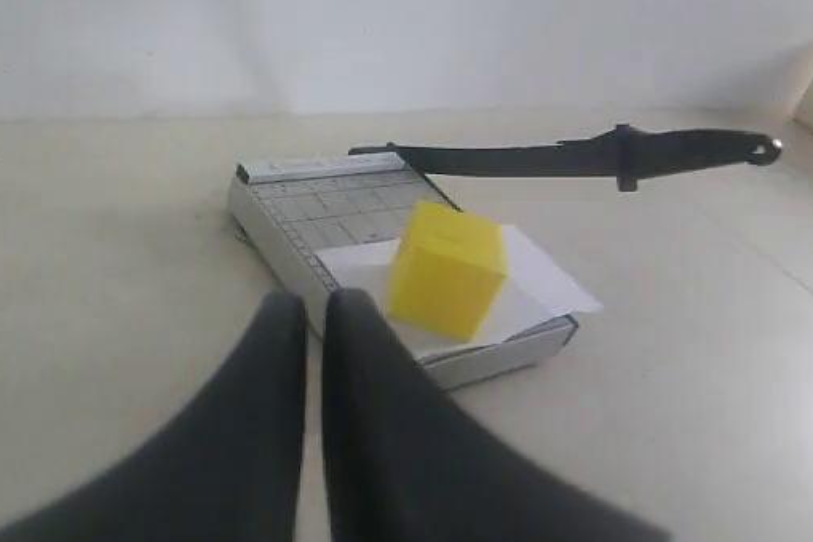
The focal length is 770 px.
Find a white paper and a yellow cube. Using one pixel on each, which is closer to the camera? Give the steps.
White paper: at (540, 291), depth ≈ 58.8 cm
Yellow cube: at (448, 274), depth ≈ 49.3 cm
Comparison: 49.3 < 58.8
Answer: yellow cube
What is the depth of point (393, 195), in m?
0.648
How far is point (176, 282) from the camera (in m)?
0.542
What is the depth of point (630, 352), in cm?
62.6
